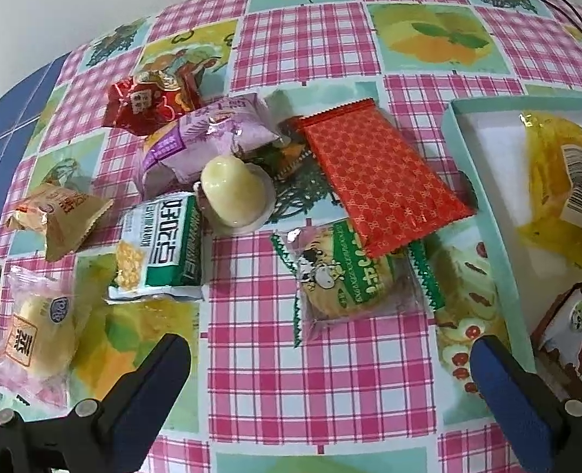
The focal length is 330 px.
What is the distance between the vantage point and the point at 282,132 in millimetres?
228

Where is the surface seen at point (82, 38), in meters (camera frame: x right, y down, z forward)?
(-0.334, -0.303, 0.373)

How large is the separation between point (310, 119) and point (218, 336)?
151 mm

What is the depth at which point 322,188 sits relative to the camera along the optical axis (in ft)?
0.672

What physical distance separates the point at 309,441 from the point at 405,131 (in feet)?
0.660

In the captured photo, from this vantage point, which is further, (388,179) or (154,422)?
(388,179)

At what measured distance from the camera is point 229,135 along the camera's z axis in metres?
0.195

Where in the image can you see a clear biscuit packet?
(351,281)

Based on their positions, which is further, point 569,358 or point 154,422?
point 569,358

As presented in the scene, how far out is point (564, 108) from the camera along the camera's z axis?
173 millimetres

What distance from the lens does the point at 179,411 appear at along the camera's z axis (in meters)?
0.166

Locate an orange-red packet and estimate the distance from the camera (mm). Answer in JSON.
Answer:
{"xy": [378, 179], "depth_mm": 170}

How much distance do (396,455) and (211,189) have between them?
175mm

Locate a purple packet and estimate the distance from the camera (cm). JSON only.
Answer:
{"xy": [205, 136], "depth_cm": 19.6}

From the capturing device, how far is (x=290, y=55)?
254mm

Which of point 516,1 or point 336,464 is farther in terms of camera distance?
point 516,1

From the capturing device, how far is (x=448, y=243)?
0.576 feet

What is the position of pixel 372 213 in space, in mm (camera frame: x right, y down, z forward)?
(39, -11, 158)

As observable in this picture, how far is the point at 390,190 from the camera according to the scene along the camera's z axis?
16.4 cm

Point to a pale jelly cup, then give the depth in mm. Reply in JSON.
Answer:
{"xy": [233, 192], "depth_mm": 182}

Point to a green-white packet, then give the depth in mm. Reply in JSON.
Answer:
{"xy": [162, 249], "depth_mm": 179}

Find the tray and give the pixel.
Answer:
(469,194)

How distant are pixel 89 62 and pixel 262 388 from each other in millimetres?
438
